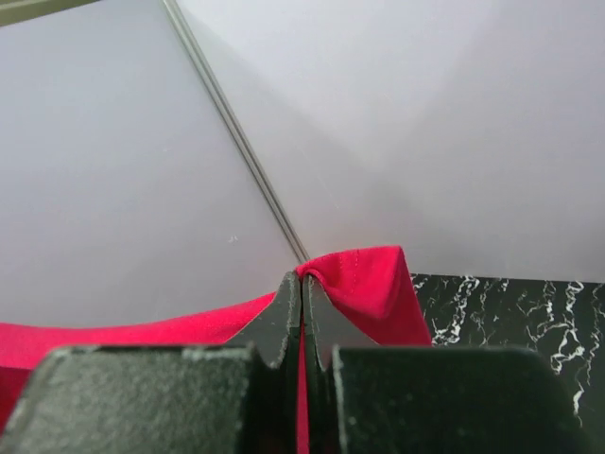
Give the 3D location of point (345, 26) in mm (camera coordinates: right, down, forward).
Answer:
(78, -405, 729)

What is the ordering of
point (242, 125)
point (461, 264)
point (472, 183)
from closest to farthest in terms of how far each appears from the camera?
point (472, 183), point (461, 264), point (242, 125)

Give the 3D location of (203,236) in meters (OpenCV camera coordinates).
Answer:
(-0.283, 0.016, 1.020)

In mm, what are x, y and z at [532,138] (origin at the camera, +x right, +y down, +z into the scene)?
(405, -166, 656)

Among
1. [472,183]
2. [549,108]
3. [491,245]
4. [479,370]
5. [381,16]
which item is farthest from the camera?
[491,245]

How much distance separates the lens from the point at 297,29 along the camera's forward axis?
0.79m

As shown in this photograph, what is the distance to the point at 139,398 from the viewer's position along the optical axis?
3.1 cm

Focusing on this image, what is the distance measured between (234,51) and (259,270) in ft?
2.02

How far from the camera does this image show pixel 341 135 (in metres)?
0.89

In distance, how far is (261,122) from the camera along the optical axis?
101.3cm

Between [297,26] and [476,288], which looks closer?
[297,26]

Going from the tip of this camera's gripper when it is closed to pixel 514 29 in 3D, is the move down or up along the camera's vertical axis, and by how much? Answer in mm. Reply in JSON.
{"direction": "up", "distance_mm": 337}

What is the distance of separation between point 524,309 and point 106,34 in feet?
3.69

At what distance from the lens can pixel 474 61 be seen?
63.5 cm

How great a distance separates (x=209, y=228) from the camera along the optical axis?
103.3 centimetres

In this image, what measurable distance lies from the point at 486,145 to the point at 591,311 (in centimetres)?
37.4

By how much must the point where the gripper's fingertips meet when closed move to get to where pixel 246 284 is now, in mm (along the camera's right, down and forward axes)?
(-178, 140, 963)

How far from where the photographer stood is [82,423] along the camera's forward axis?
0.097 ft

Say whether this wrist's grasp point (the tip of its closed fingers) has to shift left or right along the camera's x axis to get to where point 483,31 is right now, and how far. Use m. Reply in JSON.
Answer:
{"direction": "right", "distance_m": 0.293}

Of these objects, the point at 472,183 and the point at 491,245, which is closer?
the point at 472,183

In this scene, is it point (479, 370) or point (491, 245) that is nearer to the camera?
point (479, 370)

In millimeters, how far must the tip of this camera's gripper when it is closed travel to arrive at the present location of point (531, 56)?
642

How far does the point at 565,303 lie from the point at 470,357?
2.874ft

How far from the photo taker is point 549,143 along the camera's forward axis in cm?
64.4

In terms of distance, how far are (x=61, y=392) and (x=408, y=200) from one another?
2.966 feet

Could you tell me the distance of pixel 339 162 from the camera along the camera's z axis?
0.94m

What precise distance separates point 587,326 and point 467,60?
53.1cm
